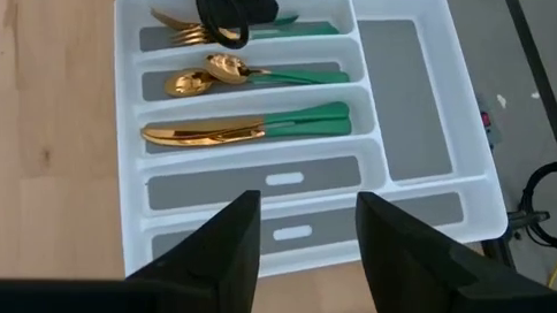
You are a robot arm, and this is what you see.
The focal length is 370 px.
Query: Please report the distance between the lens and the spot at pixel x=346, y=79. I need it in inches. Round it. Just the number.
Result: 17
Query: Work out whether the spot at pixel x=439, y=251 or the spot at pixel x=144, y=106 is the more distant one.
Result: spot at pixel x=144, y=106
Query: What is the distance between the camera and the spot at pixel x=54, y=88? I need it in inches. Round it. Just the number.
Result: 15
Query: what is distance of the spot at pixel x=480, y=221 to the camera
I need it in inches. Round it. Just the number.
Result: 16
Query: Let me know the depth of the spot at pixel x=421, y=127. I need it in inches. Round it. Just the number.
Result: 18
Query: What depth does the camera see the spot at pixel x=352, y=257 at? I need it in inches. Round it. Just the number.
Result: 15
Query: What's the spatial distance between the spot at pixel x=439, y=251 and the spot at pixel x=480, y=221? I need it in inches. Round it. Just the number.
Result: 15
